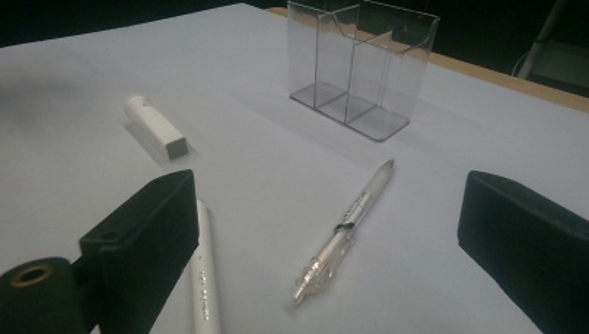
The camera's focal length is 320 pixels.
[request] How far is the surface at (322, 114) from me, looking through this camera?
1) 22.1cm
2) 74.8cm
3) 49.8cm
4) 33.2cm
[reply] 4
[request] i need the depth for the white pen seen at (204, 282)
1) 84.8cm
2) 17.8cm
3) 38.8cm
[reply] 2
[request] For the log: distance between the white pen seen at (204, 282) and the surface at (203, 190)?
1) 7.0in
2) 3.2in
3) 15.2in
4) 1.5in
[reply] 2
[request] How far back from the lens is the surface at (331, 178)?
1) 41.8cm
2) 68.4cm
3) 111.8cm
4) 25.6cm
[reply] 4
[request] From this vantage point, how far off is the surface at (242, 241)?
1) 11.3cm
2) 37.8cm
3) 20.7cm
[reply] 3
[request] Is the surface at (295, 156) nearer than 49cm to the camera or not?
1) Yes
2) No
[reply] 1
